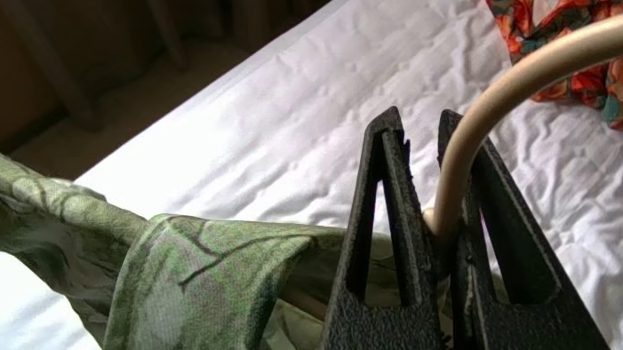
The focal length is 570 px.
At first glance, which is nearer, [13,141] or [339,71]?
[339,71]

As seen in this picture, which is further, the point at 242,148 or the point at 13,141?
the point at 13,141

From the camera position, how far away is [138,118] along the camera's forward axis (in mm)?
1993

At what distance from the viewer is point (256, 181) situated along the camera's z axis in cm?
86.6

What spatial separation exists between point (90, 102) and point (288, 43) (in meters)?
1.249

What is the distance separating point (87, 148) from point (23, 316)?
49.90 inches

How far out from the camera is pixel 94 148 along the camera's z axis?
1.964 meters

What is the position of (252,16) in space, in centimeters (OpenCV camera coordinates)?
(-18.3, -50.7, 185.0)

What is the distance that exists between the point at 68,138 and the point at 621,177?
1733 mm

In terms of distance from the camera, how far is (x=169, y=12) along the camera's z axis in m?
1.920

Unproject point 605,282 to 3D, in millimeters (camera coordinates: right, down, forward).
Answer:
(397, 146, 737)

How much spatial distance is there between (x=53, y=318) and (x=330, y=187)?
1.300ft

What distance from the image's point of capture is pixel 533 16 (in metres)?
0.954

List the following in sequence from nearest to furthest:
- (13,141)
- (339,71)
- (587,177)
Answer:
(587,177) → (339,71) → (13,141)

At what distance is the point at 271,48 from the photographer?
1.008 m

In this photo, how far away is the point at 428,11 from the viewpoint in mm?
1019

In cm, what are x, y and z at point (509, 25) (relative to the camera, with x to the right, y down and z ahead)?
(35.0, -26.4, 96.7)

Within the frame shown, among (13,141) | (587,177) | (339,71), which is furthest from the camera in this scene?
(13,141)

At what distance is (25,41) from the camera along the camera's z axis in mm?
1791

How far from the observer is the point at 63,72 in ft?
6.177

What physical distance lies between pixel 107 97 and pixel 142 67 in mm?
154

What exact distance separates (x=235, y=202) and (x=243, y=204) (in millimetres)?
12
